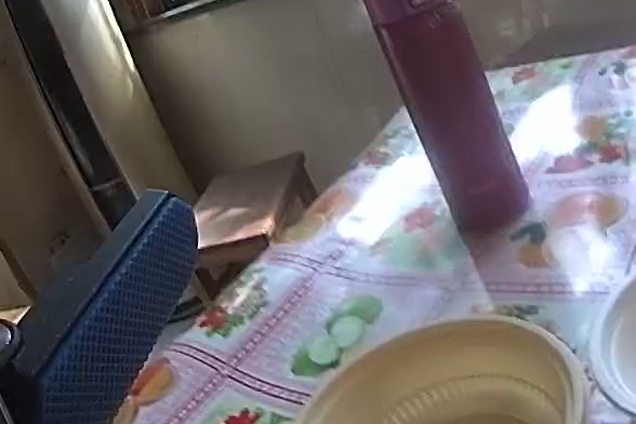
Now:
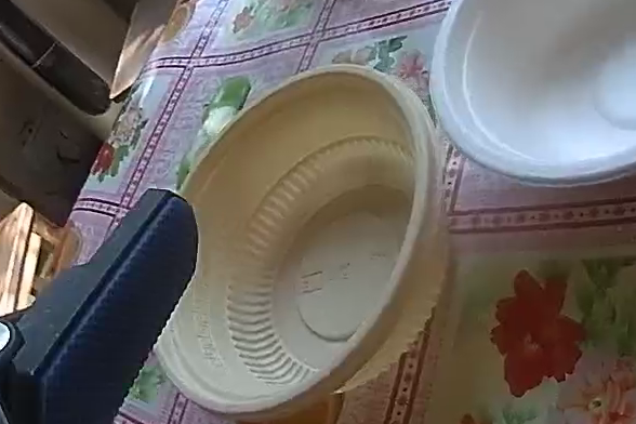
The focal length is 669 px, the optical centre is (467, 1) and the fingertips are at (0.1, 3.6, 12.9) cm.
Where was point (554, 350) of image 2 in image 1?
out of view
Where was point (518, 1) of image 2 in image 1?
out of view
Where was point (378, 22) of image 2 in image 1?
[517, 288]
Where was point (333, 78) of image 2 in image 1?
[501, 326]
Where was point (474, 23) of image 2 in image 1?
[625, 311]
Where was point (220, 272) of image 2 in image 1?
out of view
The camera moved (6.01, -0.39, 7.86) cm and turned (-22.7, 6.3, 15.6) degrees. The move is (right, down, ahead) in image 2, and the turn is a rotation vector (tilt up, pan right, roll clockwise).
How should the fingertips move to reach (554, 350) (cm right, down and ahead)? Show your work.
Match in image 1: out of view, so can't triangulate
Depth ≈ 18.9 cm
Right of the camera ≈ 2.7 cm
Down from the camera ≈ 11.0 cm
Offset = (right, down, depth) - fingertips = (2.7, 11.0, 18.9) - (0.1, 3.6, 12.9) = (2.6, 7.4, 6.0) cm
If I closed now, would that point be between the fingertips? no
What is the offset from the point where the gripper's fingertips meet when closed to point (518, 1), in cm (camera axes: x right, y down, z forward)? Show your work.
Match in image 1: out of view, so can't triangulate
Depth ≈ 26.3 cm
Right of the camera = (x - centre x) * depth / focal length = (518 - 467) * 26.3 / 669 = 2.0 cm
Down from the camera = (y - centre y) * depth / focal length = (1 - 1) * 26.3 / 669 = 0.0 cm
Offset = (right, down, depth) - fingertips = (2.0, 0.0, 26.3) - (0.1, 3.6, 12.9) = (1.9, -3.6, 13.4) cm
If I closed now, would that point be between the fingertips? no
